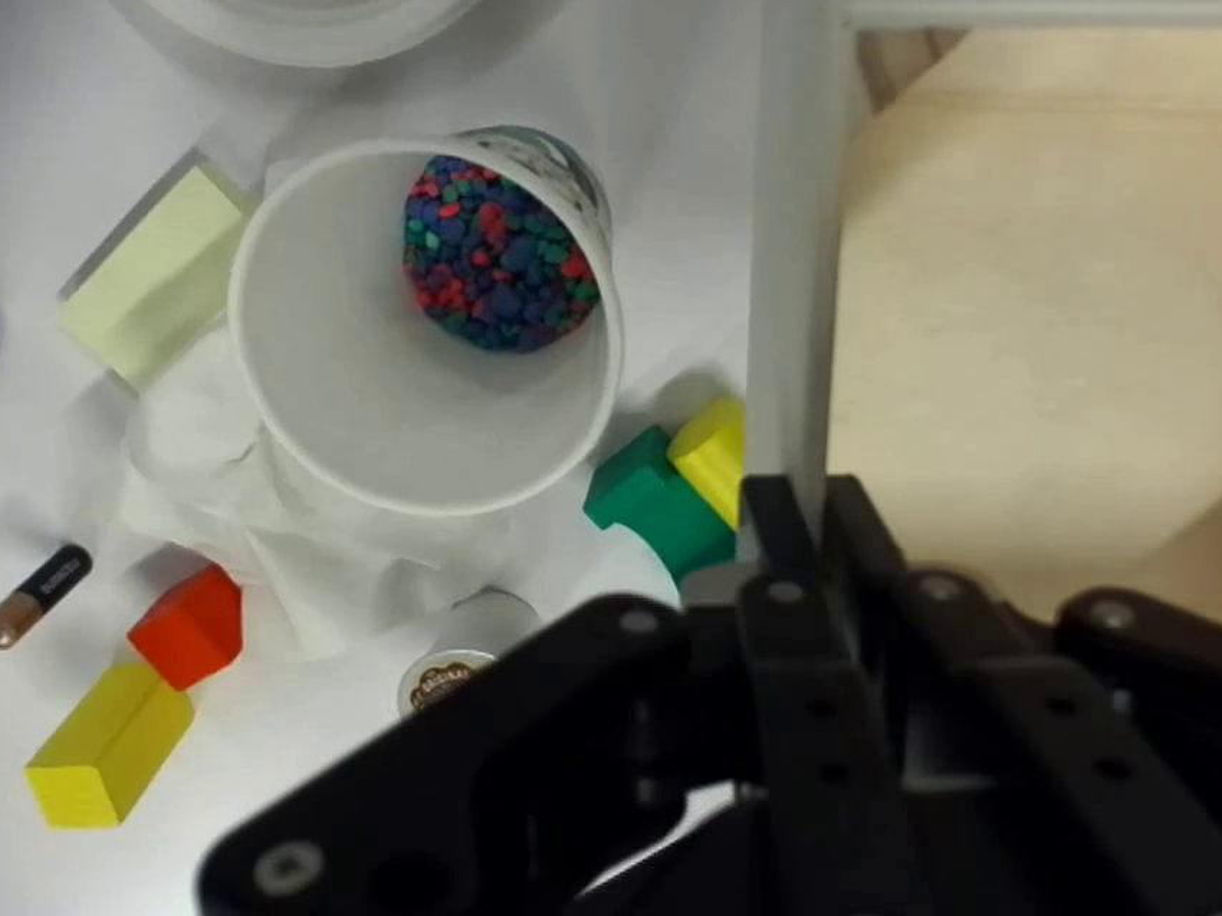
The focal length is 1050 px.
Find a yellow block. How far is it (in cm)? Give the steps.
Location: (94, 767)
Edges: (67, 718), (148, 785)
Size in pixels = sqrt((148 - 67)**2 + (785 - 718)**2) = 105 px
Physical size ~ 3.8 cm
Distance from the camera = focal length * physical size / size in pixels = 1050 * 3.8 / 105 = 38.0 cm
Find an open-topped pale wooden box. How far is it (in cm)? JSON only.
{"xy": [1142, 324], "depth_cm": 20.8}
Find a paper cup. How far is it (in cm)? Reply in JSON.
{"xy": [439, 424], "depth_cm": 27.9}
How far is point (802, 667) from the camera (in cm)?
10.4
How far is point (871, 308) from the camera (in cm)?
20.6
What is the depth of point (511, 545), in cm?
38.3
